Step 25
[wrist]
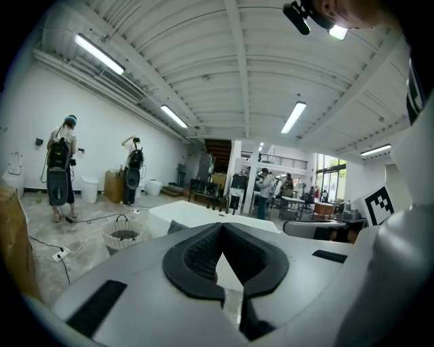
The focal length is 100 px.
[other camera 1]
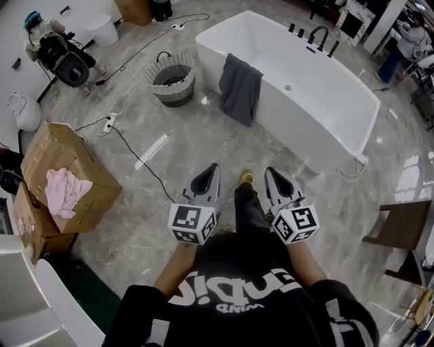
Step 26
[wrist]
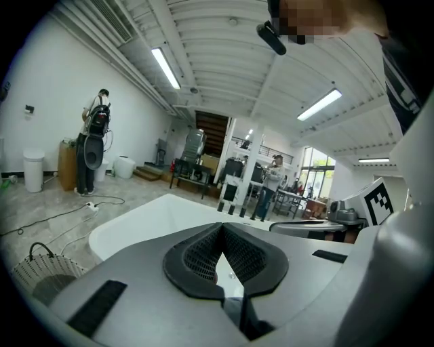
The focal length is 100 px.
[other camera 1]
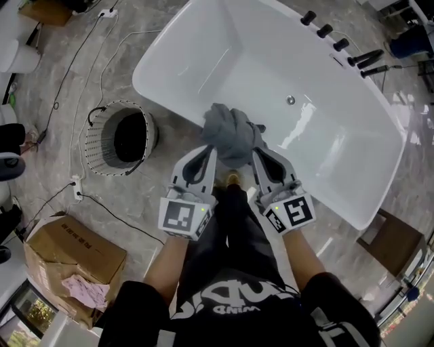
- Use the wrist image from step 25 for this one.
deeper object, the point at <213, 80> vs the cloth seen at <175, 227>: point at <213, 80>
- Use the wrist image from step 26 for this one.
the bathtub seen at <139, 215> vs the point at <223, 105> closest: bathtub seen at <139, 215>
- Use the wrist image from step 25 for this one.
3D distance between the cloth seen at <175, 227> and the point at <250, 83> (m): 2.51
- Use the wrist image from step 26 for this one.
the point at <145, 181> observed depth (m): 2.51
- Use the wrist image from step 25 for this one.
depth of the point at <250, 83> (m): 1.53
